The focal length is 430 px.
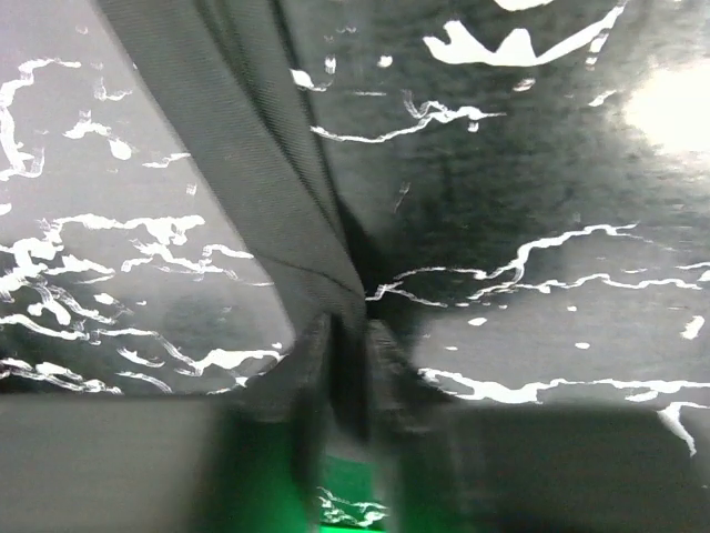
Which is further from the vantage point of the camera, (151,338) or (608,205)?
(151,338)

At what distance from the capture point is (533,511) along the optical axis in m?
0.030

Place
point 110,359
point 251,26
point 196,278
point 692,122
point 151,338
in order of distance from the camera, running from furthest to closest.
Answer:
point 110,359, point 151,338, point 196,278, point 251,26, point 692,122

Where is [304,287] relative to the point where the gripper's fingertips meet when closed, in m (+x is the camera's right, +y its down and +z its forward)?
(-0.016, -0.014, 0.002)

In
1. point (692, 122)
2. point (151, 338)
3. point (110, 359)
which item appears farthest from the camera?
point (110, 359)

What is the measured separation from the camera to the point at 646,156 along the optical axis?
93 millimetres

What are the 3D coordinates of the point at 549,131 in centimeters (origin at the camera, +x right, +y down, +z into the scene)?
(4.4, -3.1, 9.7)

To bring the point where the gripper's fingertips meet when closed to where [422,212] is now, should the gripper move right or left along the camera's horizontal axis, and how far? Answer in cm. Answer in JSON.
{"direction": "right", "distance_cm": 2.0}

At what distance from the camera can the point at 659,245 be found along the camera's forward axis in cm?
10.2

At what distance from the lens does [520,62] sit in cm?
9.2

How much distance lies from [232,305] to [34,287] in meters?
0.134

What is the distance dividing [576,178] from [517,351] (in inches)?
2.27

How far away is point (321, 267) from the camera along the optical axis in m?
0.143

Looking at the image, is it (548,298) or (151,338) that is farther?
(151,338)

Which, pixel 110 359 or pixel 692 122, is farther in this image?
pixel 110 359

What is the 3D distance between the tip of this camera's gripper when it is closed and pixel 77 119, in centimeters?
12.0

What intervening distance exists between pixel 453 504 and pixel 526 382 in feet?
0.334

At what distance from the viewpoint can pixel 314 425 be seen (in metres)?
0.098

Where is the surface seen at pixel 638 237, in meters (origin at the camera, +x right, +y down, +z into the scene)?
(0.067, -0.008, 0.102)

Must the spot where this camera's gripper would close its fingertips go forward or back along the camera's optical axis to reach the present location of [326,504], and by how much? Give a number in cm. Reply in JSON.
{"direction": "forward", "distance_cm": 9.4}

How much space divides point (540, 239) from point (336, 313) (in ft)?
0.233

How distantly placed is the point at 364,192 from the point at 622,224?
0.216 ft

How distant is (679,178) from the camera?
0.304 ft

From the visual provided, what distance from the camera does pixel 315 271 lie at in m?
0.145

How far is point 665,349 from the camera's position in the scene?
116 millimetres

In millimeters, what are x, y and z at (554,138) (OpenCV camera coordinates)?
(45, -30, 98)

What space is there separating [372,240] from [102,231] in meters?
0.122
